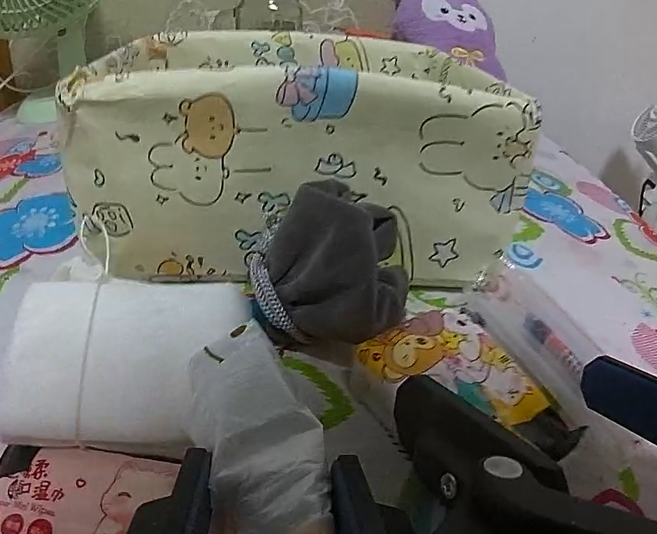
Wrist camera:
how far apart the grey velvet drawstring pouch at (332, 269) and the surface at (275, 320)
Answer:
approx. 1.2 inches
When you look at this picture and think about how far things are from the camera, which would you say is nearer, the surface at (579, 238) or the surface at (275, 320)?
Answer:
the surface at (275, 320)
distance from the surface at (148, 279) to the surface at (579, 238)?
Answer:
approx. 11.1 inches
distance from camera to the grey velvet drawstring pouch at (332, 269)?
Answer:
approx. 6.1 inches
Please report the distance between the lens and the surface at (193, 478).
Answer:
approx. 3.6 inches
